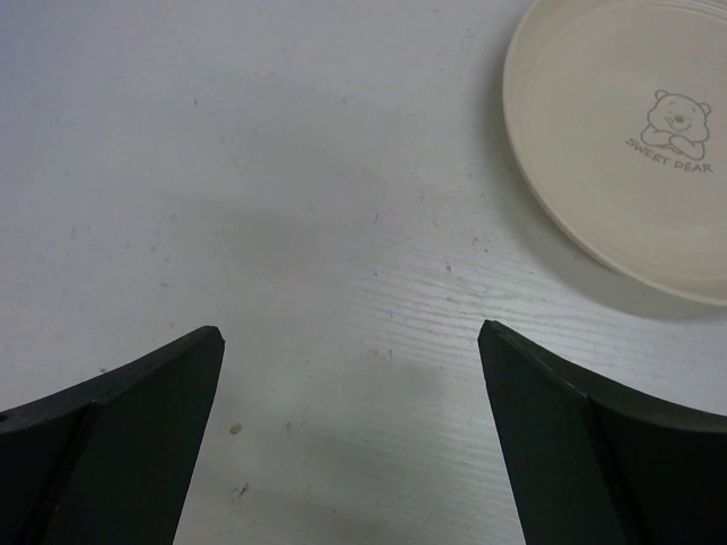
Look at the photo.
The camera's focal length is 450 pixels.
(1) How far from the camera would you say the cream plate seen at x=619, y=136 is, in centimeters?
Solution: Approximately 23.7 centimeters
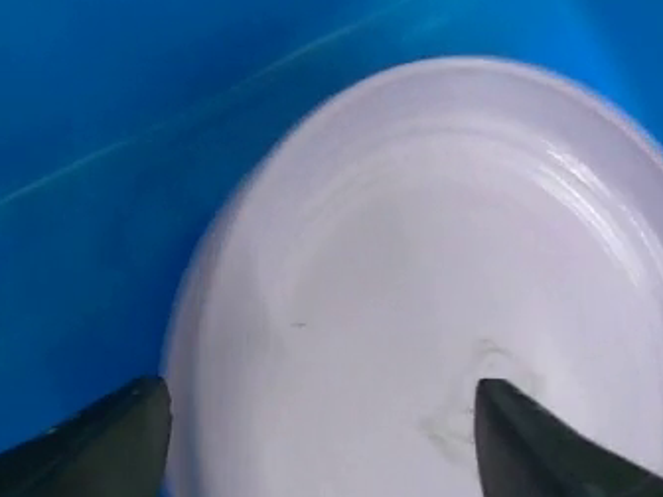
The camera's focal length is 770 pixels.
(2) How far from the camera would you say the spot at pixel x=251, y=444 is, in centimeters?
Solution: Approximately 19.4 centimeters
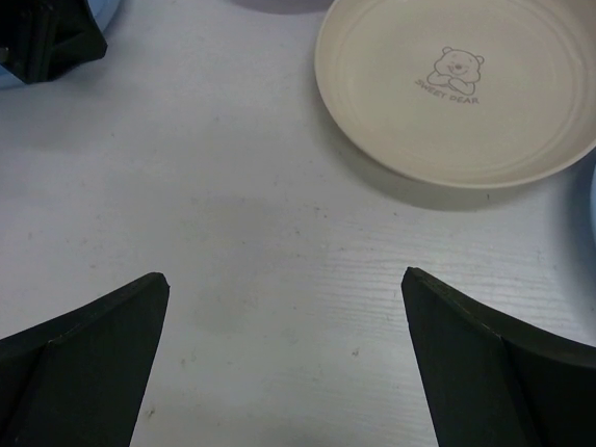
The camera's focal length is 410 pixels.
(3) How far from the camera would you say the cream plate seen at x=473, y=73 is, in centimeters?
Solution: Approximately 29.2 centimeters
